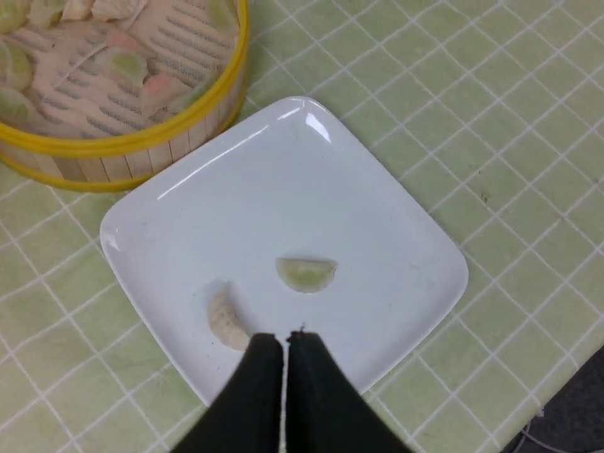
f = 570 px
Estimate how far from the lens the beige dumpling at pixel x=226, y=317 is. 41.6cm.
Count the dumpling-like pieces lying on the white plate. There are two dumpling-like pieces on the white plate.
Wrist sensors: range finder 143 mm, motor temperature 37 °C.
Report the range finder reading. 143 mm
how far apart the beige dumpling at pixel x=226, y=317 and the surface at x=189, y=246 7.4cm.
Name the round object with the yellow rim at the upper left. A steamer basket
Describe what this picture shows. A dark gripper reaches over a square white plate holding a green and a beige dumpling-like piece, beside a yellow-rimmed steamer basket with more pieces on a green cloth with a white grid pattern.
